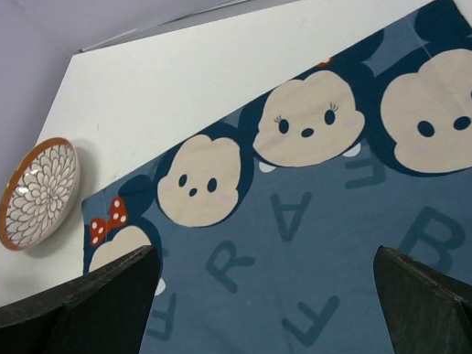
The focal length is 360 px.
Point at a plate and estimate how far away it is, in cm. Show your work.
Location: (40, 193)
Opposite edges: (8, 249), (70, 143)
Size in the image = √((70 − 8)² + (249 − 143)²) = 123 px
Actual size ≈ 20.2 cm
Depth = focal length × actual size / size in the image = 360 × 20.2 / 123 = 59.1 cm
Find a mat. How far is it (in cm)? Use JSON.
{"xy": [340, 259], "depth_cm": 35.3}
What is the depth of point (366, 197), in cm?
36.3
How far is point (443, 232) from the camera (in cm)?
31.8
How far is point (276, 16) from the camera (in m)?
0.522
